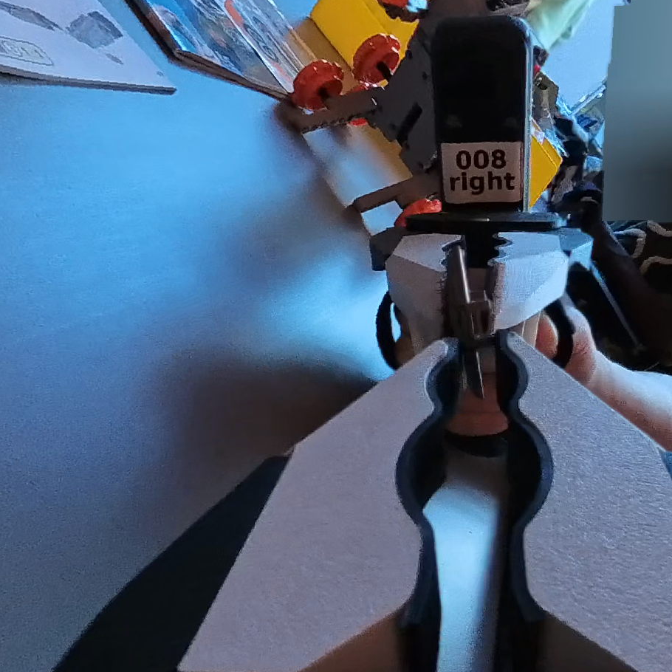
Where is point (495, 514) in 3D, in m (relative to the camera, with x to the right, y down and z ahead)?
(0.083, 0.091, 0.284)

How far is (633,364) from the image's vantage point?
1127 millimetres

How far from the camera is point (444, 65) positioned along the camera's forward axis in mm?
270

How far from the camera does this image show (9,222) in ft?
0.67

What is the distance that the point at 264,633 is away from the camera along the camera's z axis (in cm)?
7.0

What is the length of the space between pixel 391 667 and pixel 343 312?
24.6 centimetres

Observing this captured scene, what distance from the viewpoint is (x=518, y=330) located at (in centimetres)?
18.9

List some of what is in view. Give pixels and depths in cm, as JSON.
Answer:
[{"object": "grey tabletop", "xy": [5, 299], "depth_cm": 18.5}]

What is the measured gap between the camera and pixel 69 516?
0.15 m

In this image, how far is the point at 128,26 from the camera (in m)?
0.34

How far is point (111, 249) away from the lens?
225 millimetres

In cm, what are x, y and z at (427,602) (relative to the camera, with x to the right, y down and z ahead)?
(1.2, 3.3, 6.9)
